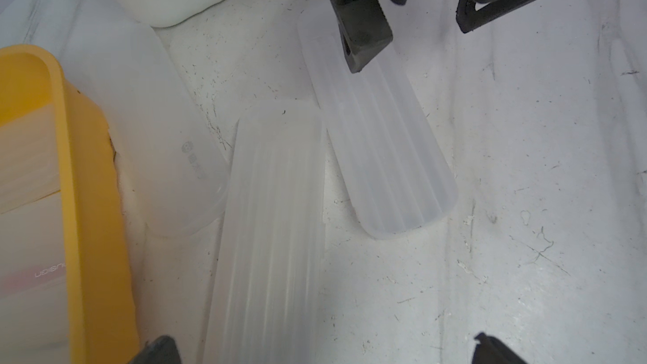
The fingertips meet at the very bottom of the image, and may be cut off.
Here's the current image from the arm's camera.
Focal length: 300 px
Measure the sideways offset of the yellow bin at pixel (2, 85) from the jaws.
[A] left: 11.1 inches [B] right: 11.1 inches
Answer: A
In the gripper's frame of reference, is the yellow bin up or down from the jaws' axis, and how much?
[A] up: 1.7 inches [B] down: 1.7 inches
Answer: A
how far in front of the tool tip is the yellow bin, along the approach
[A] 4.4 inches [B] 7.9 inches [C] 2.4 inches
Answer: B
